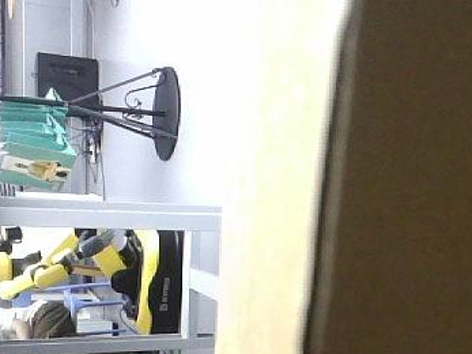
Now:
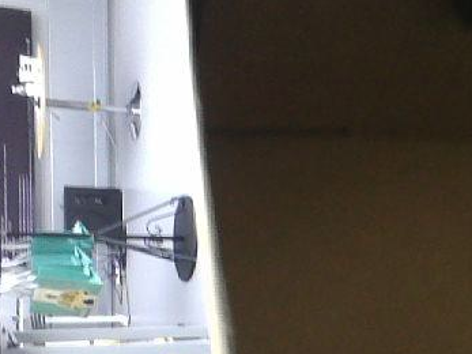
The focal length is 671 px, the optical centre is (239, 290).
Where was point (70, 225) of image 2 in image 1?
[42, 93]
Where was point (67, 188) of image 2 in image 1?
[40, 55]
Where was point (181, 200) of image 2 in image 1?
[163, 72]
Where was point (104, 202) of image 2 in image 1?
[79, 72]
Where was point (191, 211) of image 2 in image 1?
[173, 84]
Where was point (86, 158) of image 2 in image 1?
[61, 23]
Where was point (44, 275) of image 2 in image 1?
[14, 142]
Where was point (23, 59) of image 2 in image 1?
out of view
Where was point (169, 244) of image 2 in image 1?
[148, 119]
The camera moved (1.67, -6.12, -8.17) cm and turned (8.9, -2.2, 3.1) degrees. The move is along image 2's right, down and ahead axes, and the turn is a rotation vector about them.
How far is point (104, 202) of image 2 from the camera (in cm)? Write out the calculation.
Match in image 1: (79, 72)
Lens distortion: small
Corrected for the turn = (79, 72) rotated by (-8.9, 2.2, -3.1) degrees = (103, 192)
Disparity in y = 192 - 202 = -10 px
Pixels from centre = 192 - 290 = -98 px
Depth = (focal length * move down - pixels from centre * move ahead) / disparity = (671 * (-6.12) - (-98) * (-8.17)) / (-10) = (-4106.52 - 800.66) / (-10) = -4907.18 / (-10) = 490.7 cm
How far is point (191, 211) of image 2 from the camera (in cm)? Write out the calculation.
Match in image 1: (173, 84)
Lens distortion: small
Corrected for the turn = (173, 84) rotated by (-8.9, 2.2, -3.1) degrees = (193, 197)
Disparity in y = 197 - 211 = -14 px
Pixels from centre = 197 - 290 = -93 px
Depth = (focal length * move down - pixels from centre * move ahead) / disparity = (671 * (-6.12) - (-93) * (-8.17)) / (-14) = (-4106.52 - 759.81) / (-14) = -4866.33 / (-14) = 347.6 cm
